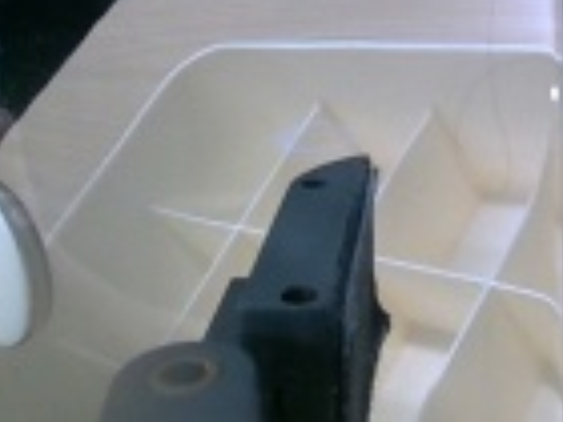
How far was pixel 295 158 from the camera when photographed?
196 mm

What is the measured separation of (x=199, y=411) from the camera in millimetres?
66

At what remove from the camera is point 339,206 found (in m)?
0.09

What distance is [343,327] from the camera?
7.5cm

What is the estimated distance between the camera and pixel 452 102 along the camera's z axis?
16.2 centimetres

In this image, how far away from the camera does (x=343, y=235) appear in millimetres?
85

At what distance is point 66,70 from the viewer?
8.93 inches

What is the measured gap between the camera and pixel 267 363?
0.07 metres
